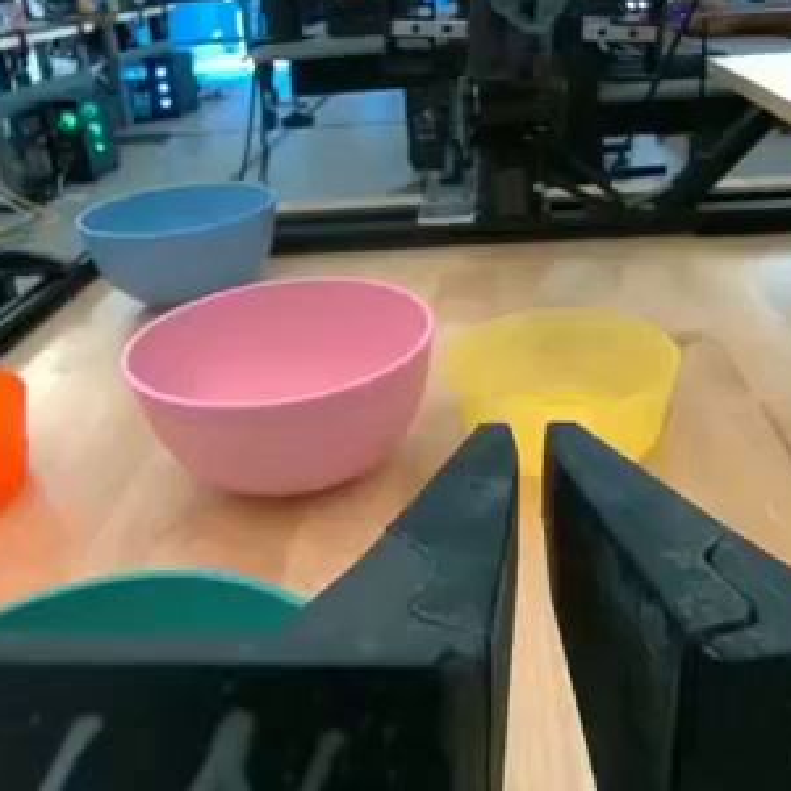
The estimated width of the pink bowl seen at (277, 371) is 12.3 cm.
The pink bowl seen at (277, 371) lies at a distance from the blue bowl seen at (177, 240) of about 18.1 cm.
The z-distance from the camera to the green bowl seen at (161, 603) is 24.9 cm.
